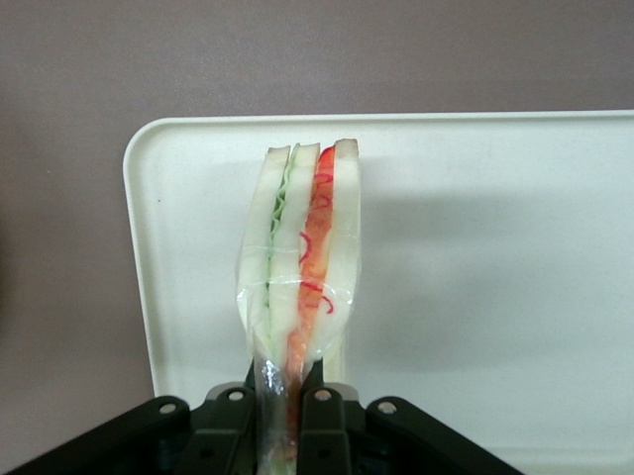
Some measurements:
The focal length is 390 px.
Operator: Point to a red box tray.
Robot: No red box tray in view, so I can't say.
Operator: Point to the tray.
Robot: (494, 248)
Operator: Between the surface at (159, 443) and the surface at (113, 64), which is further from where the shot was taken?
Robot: The surface at (113, 64)
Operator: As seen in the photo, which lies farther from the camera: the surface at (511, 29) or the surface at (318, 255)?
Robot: The surface at (511, 29)
